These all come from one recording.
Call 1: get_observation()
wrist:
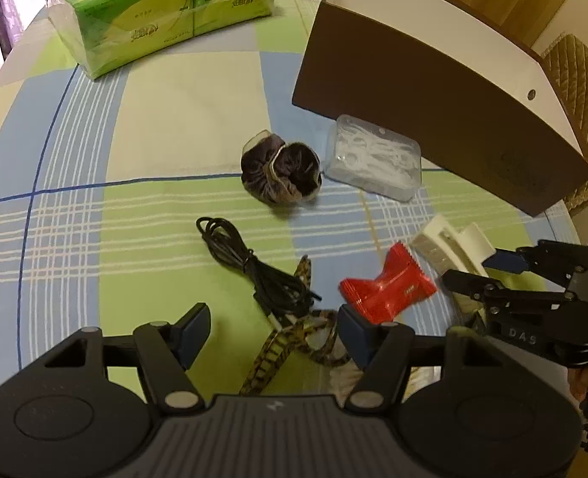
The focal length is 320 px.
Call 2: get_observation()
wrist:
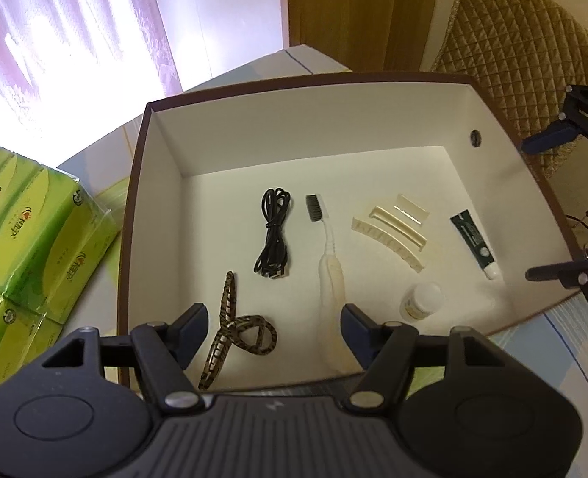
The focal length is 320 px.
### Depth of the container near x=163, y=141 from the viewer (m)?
0.287

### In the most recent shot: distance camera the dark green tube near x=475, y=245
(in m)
0.299

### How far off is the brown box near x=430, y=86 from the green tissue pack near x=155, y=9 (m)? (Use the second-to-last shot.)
0.273

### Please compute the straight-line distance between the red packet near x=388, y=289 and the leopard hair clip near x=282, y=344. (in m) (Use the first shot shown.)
0.080

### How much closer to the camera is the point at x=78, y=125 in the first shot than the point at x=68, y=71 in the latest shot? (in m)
0.615

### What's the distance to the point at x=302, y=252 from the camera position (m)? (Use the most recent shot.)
0.307

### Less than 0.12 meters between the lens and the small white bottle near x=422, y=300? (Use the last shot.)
No

